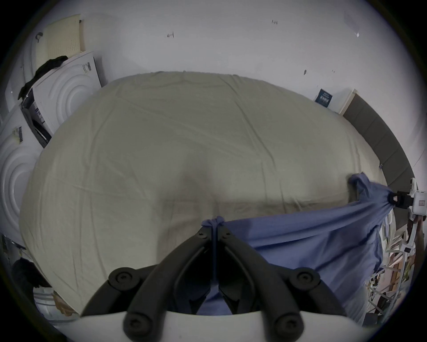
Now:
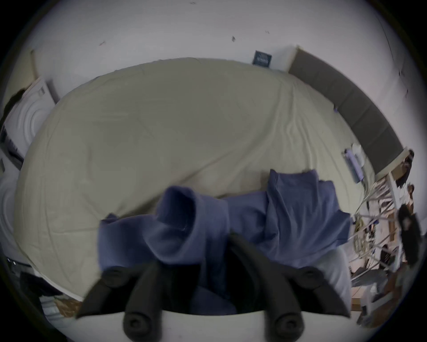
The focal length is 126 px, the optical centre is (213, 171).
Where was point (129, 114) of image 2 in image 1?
[264, 159]
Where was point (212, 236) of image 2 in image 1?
moved
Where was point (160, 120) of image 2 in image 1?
[299, 182]
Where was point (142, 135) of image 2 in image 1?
[290, 198]
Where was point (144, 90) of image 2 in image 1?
[258, 123]
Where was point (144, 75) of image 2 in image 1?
[242, 97]
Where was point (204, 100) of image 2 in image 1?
[319, 161]
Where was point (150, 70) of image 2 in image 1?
[243, 92]
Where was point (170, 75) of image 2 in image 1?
[272, 109]
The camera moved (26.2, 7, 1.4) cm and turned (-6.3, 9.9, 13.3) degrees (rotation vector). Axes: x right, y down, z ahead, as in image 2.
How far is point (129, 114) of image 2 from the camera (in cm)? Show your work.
Same point in image 1: (264, 159)
Lens distortion: too large to triangulate
Depth by eye ≈ 25.3 cm
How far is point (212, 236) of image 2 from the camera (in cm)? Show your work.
Same point in image 1: it moved, so can't triangulate
Depth by eye ≈ 9.1 cm
